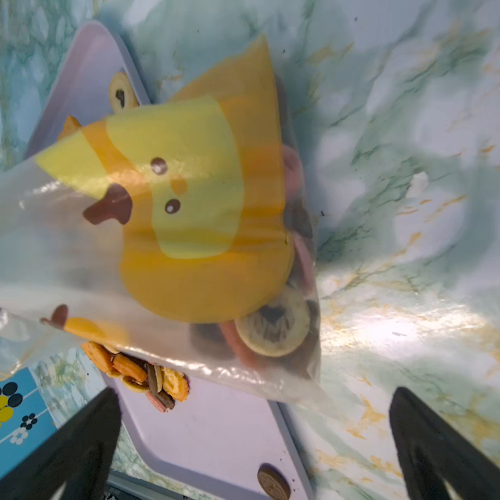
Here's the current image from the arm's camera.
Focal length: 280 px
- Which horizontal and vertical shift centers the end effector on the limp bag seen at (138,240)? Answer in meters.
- Translate 0.044 meters left and 0.039 meters up.
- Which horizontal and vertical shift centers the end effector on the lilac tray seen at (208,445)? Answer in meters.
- Translate 0.038 meters left and 0.187 meters down.
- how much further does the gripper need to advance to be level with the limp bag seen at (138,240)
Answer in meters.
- Roughly 0.038 meters.
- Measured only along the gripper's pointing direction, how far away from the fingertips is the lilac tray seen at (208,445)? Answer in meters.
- Approx. 0.093 meters.
